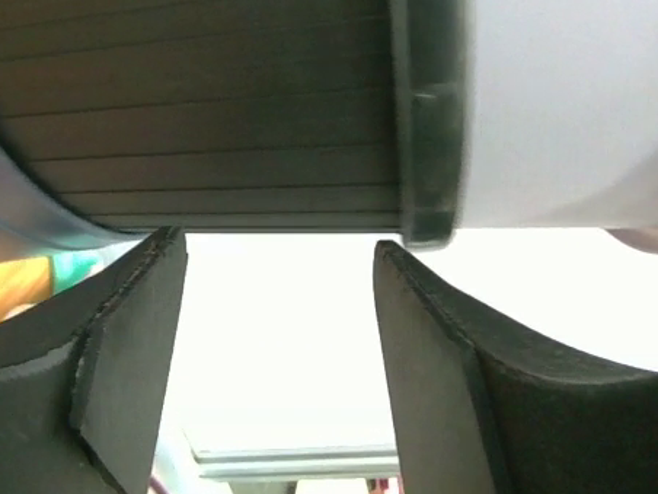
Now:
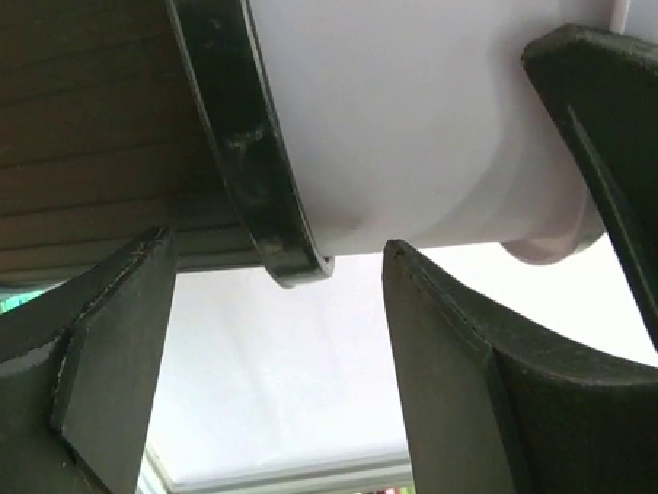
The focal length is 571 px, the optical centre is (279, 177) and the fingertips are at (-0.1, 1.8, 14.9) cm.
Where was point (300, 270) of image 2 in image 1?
[433, 237]
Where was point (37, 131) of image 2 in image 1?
[206, 70]
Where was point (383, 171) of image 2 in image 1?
[555, 139]
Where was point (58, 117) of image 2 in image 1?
[232, 56]
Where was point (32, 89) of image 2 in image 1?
[212, 25]
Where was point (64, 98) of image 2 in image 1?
[243, 37]
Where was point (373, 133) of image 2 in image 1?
[558, 98]
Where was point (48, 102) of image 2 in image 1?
[225, 40]
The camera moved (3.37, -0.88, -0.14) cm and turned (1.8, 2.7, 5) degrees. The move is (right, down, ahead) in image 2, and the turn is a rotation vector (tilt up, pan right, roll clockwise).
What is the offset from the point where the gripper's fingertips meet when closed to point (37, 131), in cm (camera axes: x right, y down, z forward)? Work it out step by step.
Match in image 1: (206, 70)
Lens distortion: small
With the camera's turn undone = (206, 70) rotated by (-1.8, -2.7, -5) degrees = (171, 96)
Shift in x = 171 − 37 = 134 px
Pixels from centre = 171 − 279 = -108 px
Depth = (focal length × move right − pixels from centre × move ahead) ÷ shift = (571 × 3.37 − (-108) × (-0.14)) ÷ 134 = (1924.27 − 15.12) ÷ 134 = 1909.15 ÷ 134 = 14.2 cm
Right of the camera = (x − centre x) × depth ÷ focal length = (37 − 279) × 14.2 ÷ 571 = -6.0 cm
Down from the camera = (y − centre y) × depth ÷ focal length = (131 − 177) × 14.2 ÷ 571 = -1.1 cm
From the fingertips = (right, down, depth) − fingertips = (-6.0, -1.1, 14.2) − (-0.1, 1.8, 14.9) = (-5.9, -2.9, -0.7) cm
If I closed now, would that point be between the fingertips? no
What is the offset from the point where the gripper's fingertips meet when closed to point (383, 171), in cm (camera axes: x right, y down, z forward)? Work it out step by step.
Match in image 1: (555, 139)
Lens distortion: small
With the camera's turn undone = (555, 139) rotated by (-1.8, -2.7, -5) degrees = (519, 135)
Shift in x = 519 − 383 = 136 px
Pixels from centre = 519 − 279 = 240 px
Depth = (focal length × move right − pixels from centre × move ahead) ÷ shift = (571 × 3.37 − 240 × (-0.14)) ÷ 136 = (1924.27 − (-33.6)) ÷ 136 = 1957.87 ÷ 136 = 14.4 cm
Right of the camera = (x − centre x) × depth ÷ focal length = (383 − 279) × 14.4 ÷ 571 = 2.6 cm
Down from the camera = (y − centre y) × depth ÷ focal length = (171 − 177) × 14.4 ÷ 571 = -0.2 cm
From the fingertips = (right, down, depth) − fingertips = (2.6, -0.2, 14.4) − (-0.1, 1.8, 14.9) = (2.7, -2.0, -0.5) cm
If I closed now, would that point be between the fingertips? maybe
